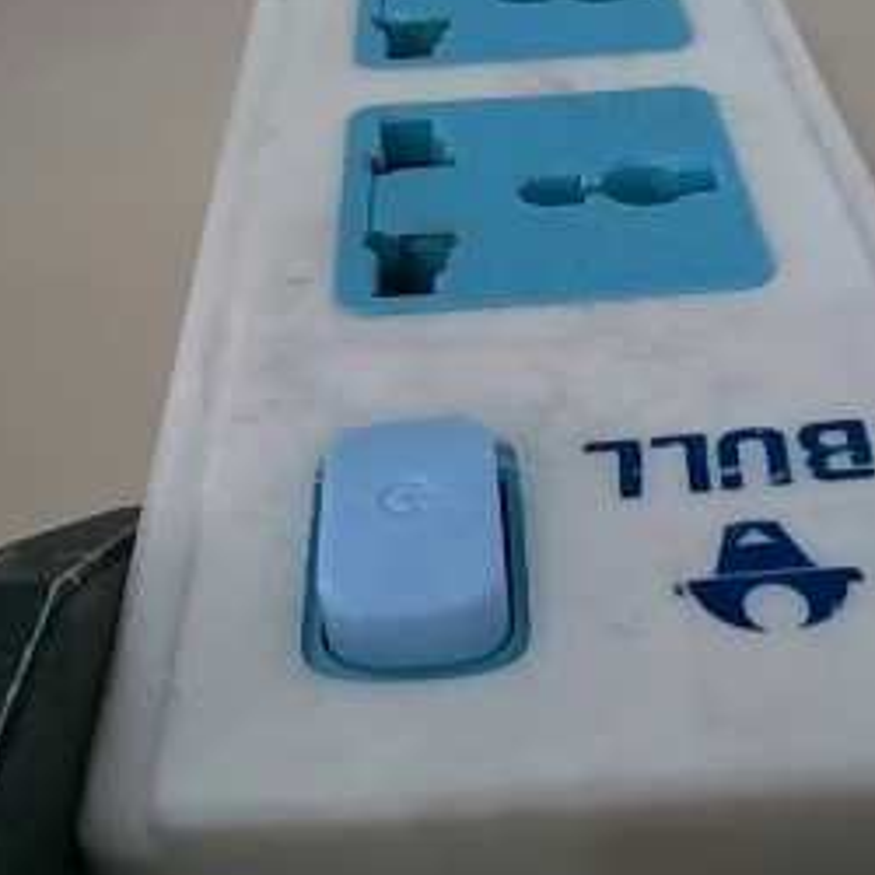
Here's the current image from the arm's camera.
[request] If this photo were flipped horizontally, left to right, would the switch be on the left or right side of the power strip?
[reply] right
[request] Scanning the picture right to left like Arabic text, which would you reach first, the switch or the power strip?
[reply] the power strip
